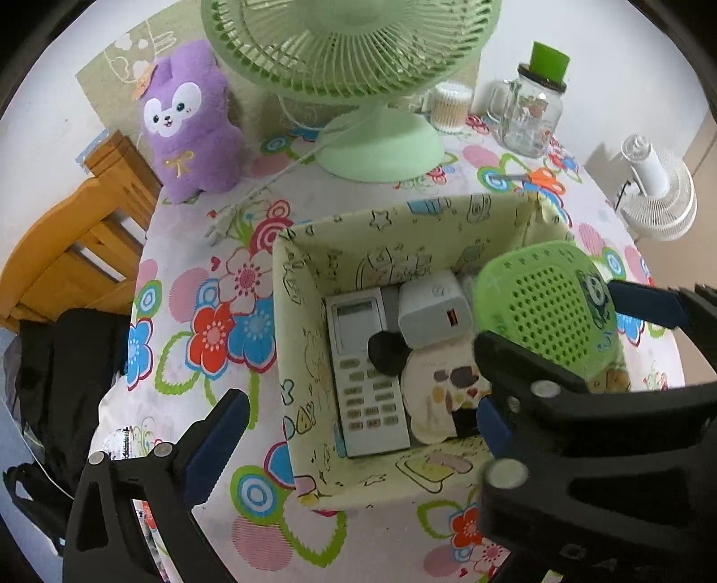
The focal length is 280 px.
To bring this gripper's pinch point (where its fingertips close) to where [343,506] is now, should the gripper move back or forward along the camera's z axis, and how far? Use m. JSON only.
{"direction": "back", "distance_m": 0.033}

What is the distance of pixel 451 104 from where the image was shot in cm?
28.7

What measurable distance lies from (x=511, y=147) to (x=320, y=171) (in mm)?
283

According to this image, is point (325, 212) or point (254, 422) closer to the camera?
point (254, 422)

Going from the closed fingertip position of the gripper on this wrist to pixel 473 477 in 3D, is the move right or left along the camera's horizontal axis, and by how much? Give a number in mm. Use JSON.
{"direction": "right", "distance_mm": 49}

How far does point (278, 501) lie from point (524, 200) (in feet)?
0.962

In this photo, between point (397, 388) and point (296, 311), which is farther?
point (397, 388)

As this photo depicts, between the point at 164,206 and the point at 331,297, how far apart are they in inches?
13.00

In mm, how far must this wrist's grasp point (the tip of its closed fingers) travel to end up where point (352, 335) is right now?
72

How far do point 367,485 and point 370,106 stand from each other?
349 millimetres

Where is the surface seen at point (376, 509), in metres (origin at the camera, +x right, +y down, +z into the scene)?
(0.012, 0.151, 0.174)

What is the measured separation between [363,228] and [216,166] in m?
0.255

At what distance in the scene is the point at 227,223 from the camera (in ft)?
0.919

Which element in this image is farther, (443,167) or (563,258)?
(443,167)

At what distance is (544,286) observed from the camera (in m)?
0.106

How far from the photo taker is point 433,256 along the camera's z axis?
0.194 metres

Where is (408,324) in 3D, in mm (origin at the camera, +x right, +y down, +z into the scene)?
(30, 7, 174)

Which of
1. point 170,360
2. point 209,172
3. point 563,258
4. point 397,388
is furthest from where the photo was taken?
point 209,172

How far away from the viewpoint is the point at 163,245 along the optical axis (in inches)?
11.26

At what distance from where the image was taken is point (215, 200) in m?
0.307

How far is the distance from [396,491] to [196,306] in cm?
25.2

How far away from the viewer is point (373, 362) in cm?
17.9

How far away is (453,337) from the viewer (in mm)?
177

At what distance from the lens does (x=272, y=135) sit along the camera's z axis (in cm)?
35.1

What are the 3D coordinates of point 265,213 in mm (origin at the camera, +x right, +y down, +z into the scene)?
(-109, -113, 287)

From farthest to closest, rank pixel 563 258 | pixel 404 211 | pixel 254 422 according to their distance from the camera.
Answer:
pixel 254 422, pixel 404 211, pixel 563 258

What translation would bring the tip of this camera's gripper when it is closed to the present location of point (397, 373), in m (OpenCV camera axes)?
(0.024, 0.006, 0.051)
